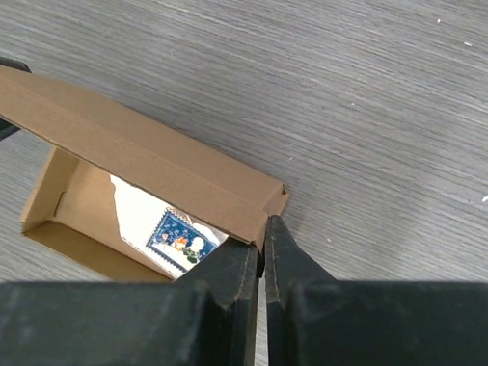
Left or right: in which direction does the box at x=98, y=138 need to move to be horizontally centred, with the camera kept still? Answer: right
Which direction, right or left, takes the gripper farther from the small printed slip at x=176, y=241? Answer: right
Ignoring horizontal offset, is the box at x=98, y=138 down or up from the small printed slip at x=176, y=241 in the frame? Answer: up
